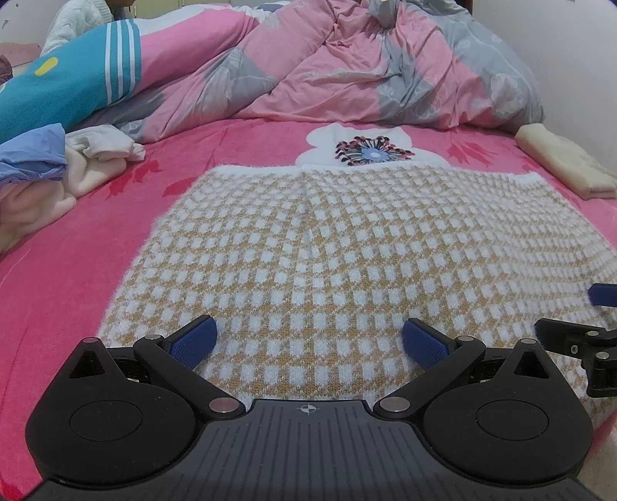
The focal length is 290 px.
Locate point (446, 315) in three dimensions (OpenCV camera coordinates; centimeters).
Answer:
(7.1, 3.2, 13.5)

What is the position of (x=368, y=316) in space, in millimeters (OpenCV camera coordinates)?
(29, 31, 140)

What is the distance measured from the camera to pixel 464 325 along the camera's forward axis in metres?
0.13

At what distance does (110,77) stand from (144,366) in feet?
1.85

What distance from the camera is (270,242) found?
180 millimetres

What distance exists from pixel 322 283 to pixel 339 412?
9.9 cm

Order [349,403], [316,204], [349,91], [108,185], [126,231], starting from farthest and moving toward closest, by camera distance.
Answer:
[349,91]
[108,185]
[126,231]
[316,204]
[349,403]

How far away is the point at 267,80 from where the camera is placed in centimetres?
51.8

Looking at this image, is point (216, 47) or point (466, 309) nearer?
point (466, 309)

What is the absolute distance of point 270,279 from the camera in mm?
159

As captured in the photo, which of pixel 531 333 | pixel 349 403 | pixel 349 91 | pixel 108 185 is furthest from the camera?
pixel 349 91

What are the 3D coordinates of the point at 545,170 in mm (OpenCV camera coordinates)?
(495, -176, 436)

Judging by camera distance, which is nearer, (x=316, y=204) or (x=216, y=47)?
(x=316, y=204)

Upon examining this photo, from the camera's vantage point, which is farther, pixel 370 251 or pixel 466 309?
pixel 370 251

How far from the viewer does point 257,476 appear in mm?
40

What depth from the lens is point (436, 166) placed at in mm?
242

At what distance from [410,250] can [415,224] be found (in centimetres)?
2.5

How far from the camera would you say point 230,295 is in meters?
0.15

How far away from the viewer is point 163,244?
0.18 metres

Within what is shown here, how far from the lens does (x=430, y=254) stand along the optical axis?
162mm

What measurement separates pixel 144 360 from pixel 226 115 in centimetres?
55.1

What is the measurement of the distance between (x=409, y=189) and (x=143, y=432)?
0.23 metres

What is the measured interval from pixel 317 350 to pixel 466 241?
0.12 metres
